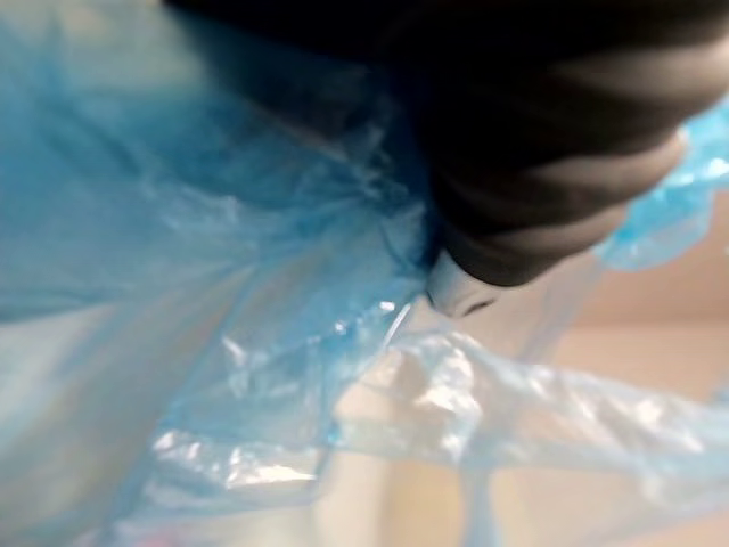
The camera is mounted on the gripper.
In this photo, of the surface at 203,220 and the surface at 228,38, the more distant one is the surface at 203,220.
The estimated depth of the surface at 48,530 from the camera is 99 mm.
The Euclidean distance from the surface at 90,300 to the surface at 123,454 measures 58 mm.
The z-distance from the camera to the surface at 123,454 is 118 mm.
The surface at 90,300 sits 99 mm from the camera.
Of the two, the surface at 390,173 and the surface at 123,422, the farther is the surface at 123,422.
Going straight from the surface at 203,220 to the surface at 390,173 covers 52 mm.
